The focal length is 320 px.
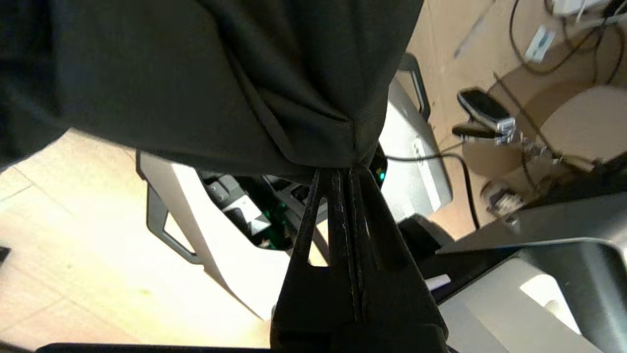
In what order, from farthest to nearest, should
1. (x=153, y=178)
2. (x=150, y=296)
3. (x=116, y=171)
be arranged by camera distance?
(x=150, y=296)
(x=116, y=171)
(x=153, y=178)

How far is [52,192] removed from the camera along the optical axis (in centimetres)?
69.9

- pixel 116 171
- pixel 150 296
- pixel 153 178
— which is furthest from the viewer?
pixel 150 296

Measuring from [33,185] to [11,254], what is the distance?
20.3cm

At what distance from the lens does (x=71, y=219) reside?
0.74 metres

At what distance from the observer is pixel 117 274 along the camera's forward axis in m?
0.86

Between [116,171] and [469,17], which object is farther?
[469,17]

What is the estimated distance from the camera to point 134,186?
75.4 centimetres

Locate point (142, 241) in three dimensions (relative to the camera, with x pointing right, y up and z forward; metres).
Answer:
(-0.453, -0.159, 0.834)

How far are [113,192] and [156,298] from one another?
38.8 cm

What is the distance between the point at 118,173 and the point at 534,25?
1.32 meters

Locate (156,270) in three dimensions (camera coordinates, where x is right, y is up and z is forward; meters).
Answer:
(-0.448, -0.253, 0.899)

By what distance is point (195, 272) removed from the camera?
954 mm

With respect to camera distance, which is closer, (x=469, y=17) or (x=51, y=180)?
(x=51, y=180)

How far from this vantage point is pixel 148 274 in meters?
0.90

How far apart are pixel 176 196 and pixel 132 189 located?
0.892 feet

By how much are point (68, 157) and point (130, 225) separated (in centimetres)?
21.3

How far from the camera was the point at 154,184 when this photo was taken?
552mm

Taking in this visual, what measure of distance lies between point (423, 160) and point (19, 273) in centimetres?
102.6

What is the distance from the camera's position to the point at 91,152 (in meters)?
0.69

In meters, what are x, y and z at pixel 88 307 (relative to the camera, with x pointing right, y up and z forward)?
(-0.642, -0.358, 0.895)

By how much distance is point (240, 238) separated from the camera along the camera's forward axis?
647mm

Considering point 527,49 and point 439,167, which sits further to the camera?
point 527,49
